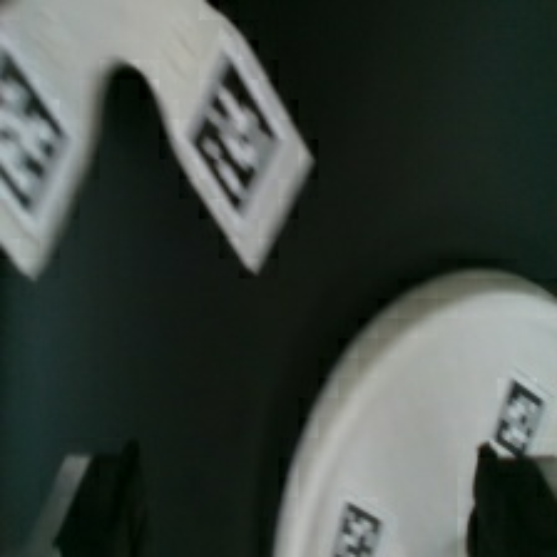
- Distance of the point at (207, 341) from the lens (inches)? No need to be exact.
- About 7 inches
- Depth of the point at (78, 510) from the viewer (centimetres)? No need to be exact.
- About 7 centimetres
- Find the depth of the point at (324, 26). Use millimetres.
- About 158 millimetres
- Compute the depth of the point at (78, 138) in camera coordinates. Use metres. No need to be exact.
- About 0.12 metres
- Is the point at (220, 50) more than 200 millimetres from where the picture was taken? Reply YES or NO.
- NO
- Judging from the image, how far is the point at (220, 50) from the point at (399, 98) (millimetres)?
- About 83 millimetres
